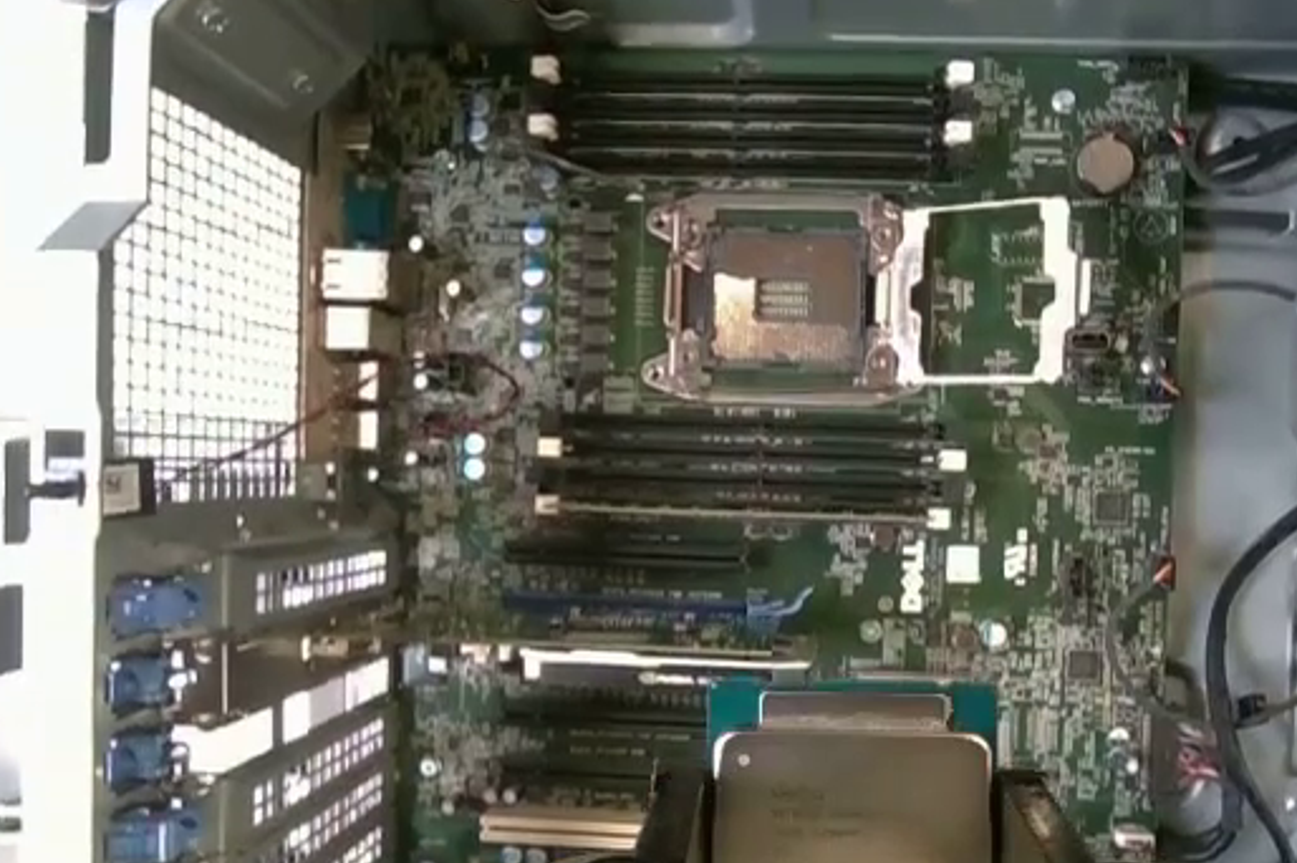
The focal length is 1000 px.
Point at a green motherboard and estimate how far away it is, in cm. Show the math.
Location: (786, 394)
Endpoints: (397, 468), (1169, 468)
Apparent size = 1169 − 397 = 772 px
Real size ≈ 28.6 cm
Distance from the camera = focal length × real size / apparent size = 1000 × 28.6 / 772 = 37.0 cm
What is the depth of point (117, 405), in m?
0.251
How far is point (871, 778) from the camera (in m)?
0.155
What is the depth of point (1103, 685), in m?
0.369
